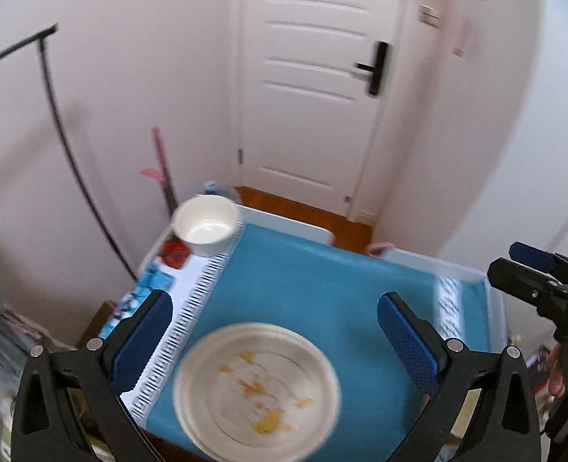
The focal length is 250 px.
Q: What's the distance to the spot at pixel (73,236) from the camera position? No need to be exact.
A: around 21 inches
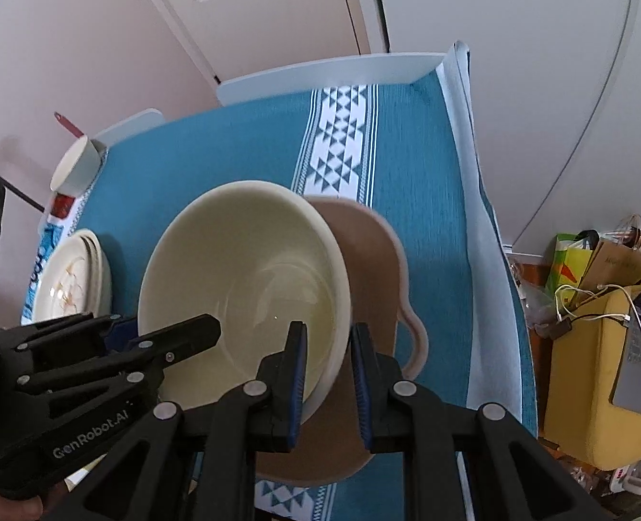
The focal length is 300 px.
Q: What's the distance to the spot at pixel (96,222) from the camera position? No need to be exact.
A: around 13 inches
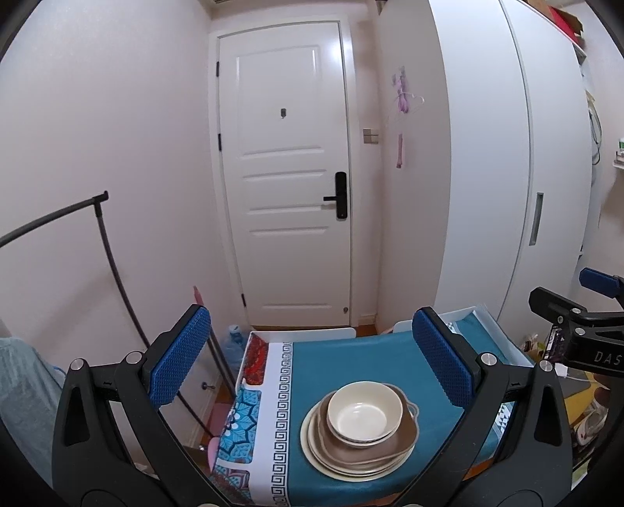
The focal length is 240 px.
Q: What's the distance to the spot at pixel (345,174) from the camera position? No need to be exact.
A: around 53 inches
